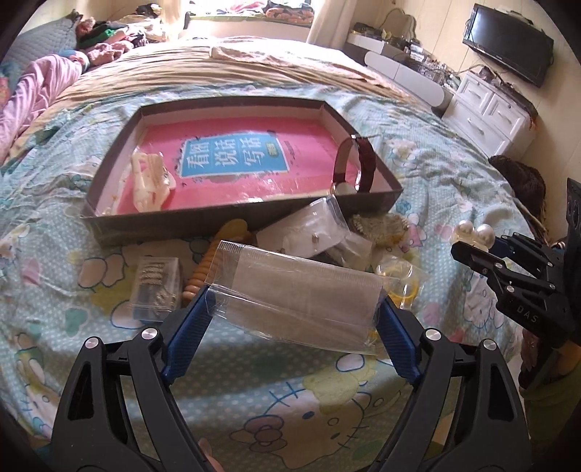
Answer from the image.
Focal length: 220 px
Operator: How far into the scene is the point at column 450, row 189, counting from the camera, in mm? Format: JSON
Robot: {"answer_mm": 314}
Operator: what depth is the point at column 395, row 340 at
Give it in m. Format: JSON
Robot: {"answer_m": 0.076}
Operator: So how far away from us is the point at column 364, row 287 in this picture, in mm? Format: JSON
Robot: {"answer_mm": 95}
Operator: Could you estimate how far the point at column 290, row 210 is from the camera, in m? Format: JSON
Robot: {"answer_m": 0.178}
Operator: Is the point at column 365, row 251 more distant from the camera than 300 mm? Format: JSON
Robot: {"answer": false}
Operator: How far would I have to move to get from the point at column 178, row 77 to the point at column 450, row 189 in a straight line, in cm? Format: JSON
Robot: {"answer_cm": 68.4}
